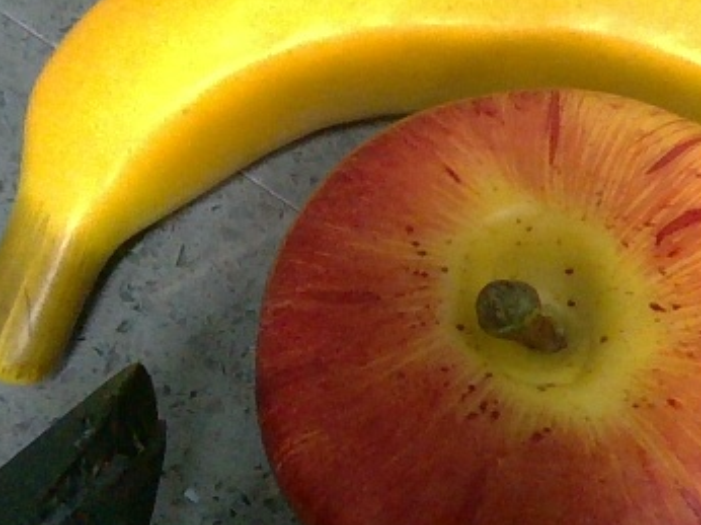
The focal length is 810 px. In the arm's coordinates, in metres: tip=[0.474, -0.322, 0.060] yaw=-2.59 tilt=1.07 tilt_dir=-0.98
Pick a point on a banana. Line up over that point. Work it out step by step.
Banana: at (396, 1)
Where the gripper would land: (478, 376)
Error right in the picture: about -0.011 m
Error up in the picture: about 0.062 m
Picture right, in the arm's axes = (cos(yaw), sin(yaw)) = (cos(-2.59), sin(-2.59)) = (-0.852, -0.524)
Picture up, in the arm's axes = (-sin(yaw), cos(yaw)) = (0.524, -0.852)
Move = error right * picture right + error up * picture up = -0.011 * (-0.852, -0.524) + 0.062 * (0.524, -0.852) = (0.042, -0.047) m
Target = tip + move = (0.474, -0.322) + (0.042, -0.047) = (0.516, -0.369) m
Length of the move = sqrt(0.042^2 + (-0.047)^2) = 0.063 m
Lined up before the move (within 0.02 m)? 0.063 >= 0.02, so no
